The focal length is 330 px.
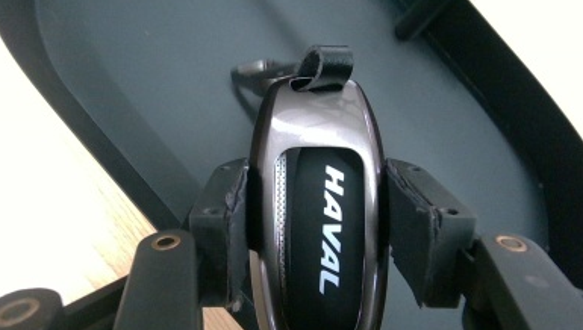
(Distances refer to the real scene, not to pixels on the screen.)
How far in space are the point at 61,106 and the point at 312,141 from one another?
0.395 feet

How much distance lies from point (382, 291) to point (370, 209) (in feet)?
0.069

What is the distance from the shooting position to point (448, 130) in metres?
0.162

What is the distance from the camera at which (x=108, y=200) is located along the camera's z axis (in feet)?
0.466

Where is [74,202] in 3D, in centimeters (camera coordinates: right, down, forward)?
(-9.4, 1.6, 14.1)

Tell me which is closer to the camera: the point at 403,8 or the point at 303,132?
the point at 303,132

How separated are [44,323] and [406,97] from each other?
6.16 inches

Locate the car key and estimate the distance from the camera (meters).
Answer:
(317, 212), 0.083 meters

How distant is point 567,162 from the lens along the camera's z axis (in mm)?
147

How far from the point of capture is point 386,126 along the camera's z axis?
15.9 centimetres

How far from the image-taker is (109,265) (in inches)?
5.52

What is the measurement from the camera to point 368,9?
162 millimetres

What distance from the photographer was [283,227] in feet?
0.273

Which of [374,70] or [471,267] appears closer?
[471,267]

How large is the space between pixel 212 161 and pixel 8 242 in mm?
91

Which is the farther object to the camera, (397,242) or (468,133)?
(468,133)

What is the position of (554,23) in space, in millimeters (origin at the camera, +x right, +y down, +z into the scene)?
(140, -75, 175)

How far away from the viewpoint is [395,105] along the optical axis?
0.160 m

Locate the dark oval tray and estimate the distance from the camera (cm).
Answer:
(156, 68), 14.9 cm
